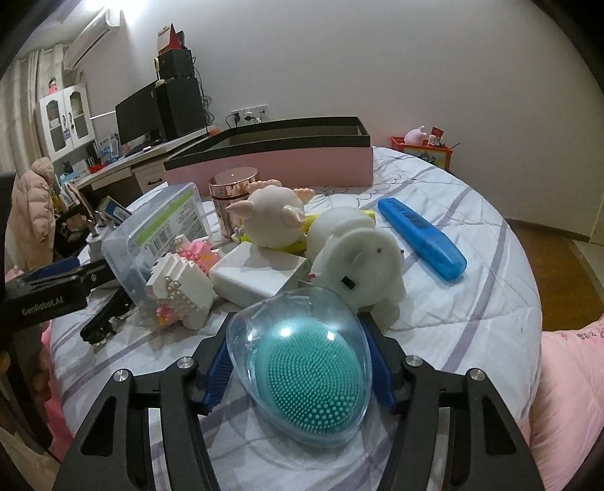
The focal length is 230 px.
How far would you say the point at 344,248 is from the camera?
3.85 inches

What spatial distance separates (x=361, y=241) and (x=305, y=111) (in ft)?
4.539

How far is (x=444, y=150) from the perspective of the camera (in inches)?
37.72

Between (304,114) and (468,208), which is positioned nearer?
(468,208)

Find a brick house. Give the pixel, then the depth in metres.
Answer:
(181, 291), 0.111 metres

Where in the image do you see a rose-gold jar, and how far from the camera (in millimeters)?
(232, 193), 174 millimeters

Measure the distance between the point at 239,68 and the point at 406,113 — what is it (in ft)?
3.401

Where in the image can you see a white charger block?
(257, 276)

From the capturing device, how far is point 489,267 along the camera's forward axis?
12.5 cm

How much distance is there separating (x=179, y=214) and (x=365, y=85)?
1360 millimetres

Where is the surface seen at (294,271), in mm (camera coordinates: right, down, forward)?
(-1, 7, 128)

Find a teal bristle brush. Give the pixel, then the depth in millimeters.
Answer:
(313, 374), 71 millimeters

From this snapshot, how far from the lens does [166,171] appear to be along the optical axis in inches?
10.95

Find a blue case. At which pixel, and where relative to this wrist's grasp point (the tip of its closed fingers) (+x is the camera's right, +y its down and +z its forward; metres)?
(423, 238), offset (0.085, -0.050, 0.012)

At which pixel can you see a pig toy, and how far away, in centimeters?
(272, 219), 12.9 centimeters

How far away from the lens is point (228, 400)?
0.087 m

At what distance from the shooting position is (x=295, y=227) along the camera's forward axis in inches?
4.98

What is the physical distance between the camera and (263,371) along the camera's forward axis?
0.243ft

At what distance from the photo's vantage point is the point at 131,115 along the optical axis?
1122 mm

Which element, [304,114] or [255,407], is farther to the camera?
[304,114]

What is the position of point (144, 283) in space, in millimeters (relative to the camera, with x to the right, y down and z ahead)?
(-88, 14, 114)

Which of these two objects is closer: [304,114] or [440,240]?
[440,240]

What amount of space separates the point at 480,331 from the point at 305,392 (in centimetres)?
10.0
